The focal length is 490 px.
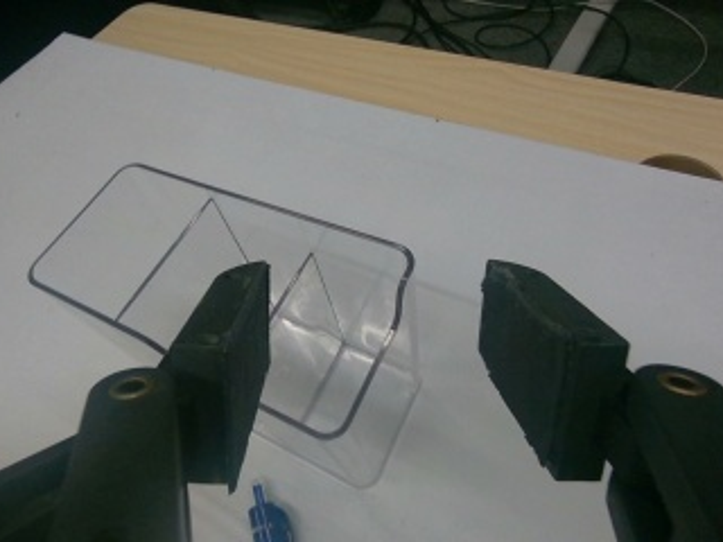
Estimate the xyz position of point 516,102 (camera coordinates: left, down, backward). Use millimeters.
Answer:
(-110, -120, -356)

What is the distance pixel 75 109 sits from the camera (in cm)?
39.7

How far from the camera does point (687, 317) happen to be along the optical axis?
23.4cm

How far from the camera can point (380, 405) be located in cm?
22.9

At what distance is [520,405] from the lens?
90 millimetres

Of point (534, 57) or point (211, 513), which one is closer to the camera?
point (211, 513)

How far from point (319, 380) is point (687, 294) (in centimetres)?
18.0

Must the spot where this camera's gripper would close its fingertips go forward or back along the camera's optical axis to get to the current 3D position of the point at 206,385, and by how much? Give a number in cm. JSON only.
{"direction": "back", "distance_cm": 4.1}

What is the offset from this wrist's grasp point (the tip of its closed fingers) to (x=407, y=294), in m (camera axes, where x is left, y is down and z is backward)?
(-0.012, -0.001, -0.038)

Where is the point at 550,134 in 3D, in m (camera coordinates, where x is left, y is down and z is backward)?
(-0.125, -0.091, -0.335)

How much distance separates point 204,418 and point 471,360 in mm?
181

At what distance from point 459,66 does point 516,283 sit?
0.34 m

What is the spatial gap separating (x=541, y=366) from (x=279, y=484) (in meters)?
0.17

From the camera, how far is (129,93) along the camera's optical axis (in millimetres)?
397

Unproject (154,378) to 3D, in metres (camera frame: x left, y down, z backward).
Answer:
(0.030, 0.016, -0.069)

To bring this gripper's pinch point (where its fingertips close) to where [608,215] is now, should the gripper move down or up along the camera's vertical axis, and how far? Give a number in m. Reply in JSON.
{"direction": "up", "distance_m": 0.038}

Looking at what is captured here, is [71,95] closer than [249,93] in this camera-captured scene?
No

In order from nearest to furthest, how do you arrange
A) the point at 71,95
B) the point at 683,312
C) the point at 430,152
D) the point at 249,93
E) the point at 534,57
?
1. the point at 683,312
2. the point at 430,152
3. the point at 249,93
4. the point at 71,95
5. the point at 534,57

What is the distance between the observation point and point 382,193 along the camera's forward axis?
0.30m

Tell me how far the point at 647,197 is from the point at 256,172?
0.23 metres

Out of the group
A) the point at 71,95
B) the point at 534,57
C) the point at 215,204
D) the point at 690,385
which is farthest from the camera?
the point at 534,57

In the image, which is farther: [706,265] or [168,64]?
[168,64]

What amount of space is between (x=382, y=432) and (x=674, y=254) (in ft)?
0.56

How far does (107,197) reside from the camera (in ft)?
0.62

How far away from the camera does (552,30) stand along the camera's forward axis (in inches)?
54.11

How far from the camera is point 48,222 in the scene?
327 millimetres

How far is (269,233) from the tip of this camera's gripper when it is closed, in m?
0.08
